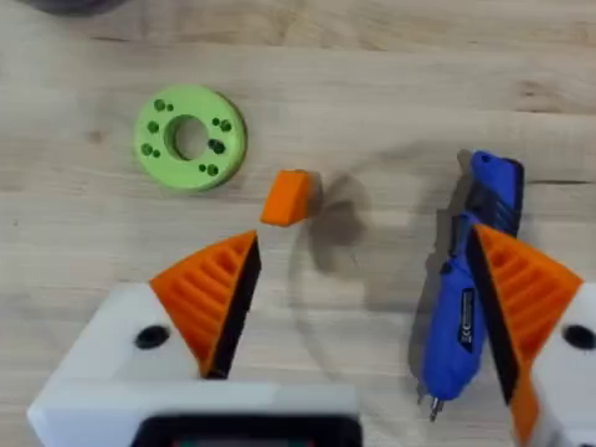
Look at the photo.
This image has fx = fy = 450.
the round green disc physical width: 90 millimeters
measured distance the round green disc at (183, 103) to the blue screwdriver at (492, 209): 265 millimeters
